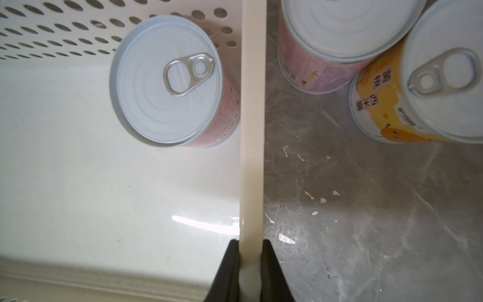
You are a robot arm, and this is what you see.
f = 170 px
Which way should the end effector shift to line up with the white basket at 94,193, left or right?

left

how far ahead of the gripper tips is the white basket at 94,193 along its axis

about 8.2 cm

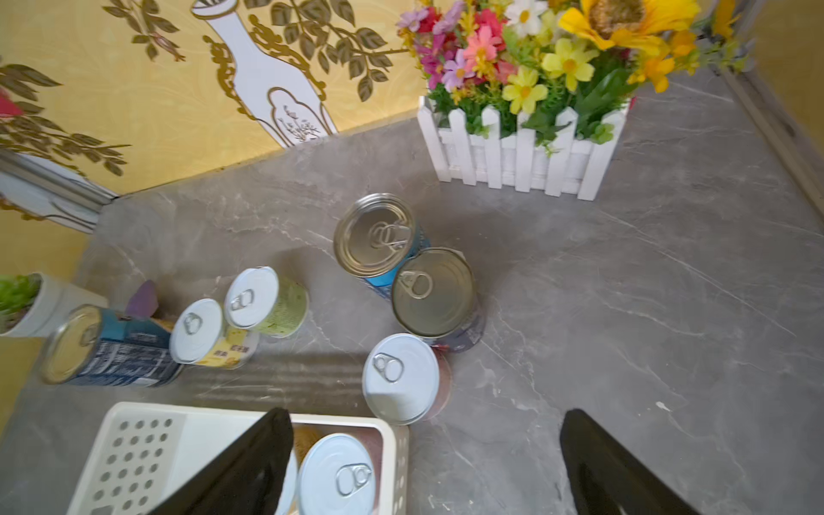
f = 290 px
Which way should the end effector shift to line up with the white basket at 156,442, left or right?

left

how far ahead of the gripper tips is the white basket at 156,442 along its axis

about 15.7 cm

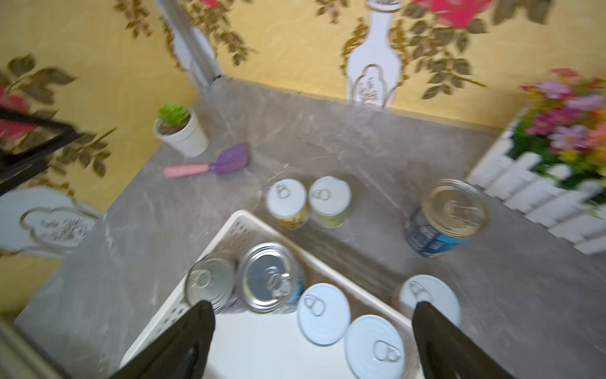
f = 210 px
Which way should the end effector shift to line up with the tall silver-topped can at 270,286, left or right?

left

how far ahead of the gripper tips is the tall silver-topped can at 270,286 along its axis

about 13.8 cm

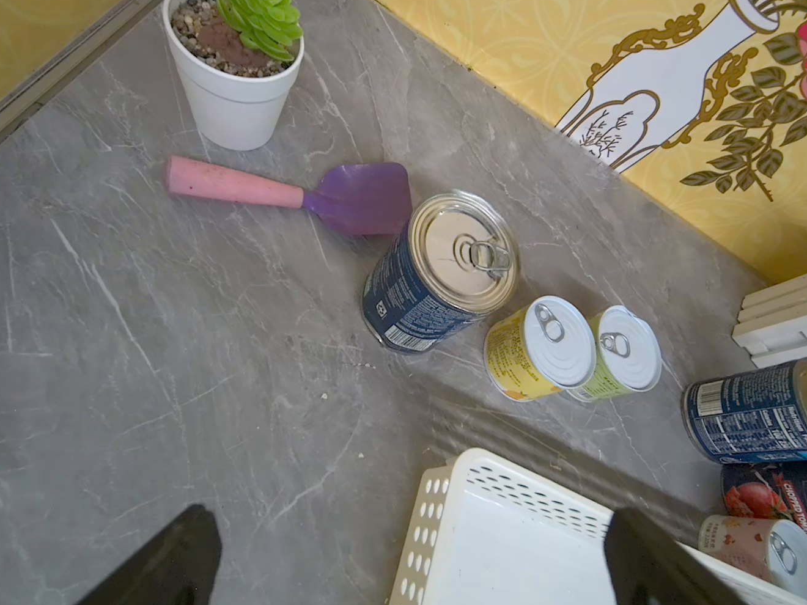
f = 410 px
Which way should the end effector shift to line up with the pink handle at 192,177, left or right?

left

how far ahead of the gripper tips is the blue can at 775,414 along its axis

about 22.9 cm

